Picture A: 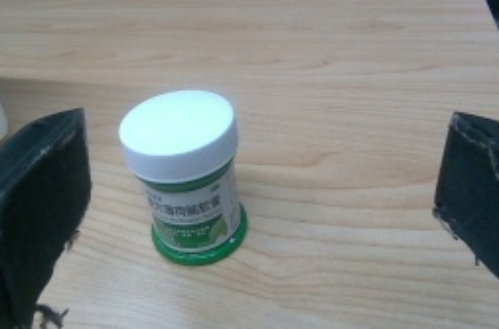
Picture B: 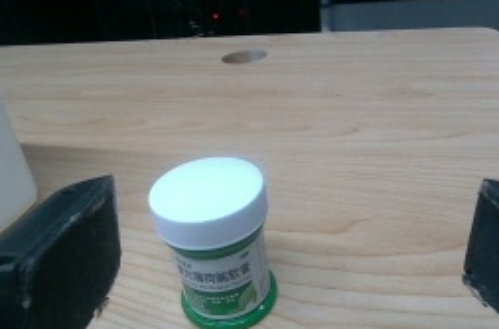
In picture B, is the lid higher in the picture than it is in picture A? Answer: No.
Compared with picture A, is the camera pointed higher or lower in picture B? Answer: Higher.
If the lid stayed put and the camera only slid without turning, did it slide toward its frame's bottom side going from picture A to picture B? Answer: No.
